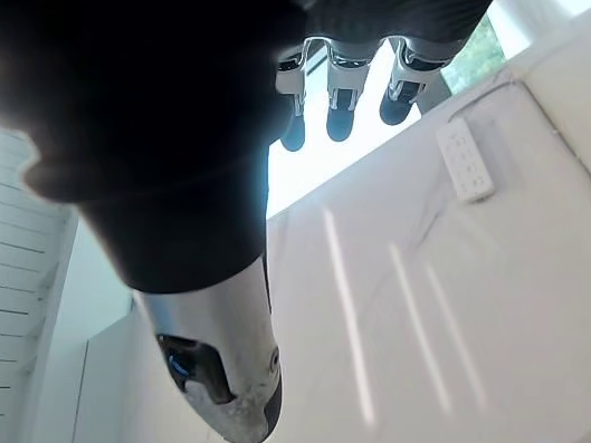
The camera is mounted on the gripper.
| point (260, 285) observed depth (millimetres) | 62 |
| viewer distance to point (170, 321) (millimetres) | 59 |
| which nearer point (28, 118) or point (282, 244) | point (28, 118) |
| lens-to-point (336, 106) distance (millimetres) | 162 |
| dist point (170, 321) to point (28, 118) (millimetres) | 37 |
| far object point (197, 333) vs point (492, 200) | point (492, 200) |
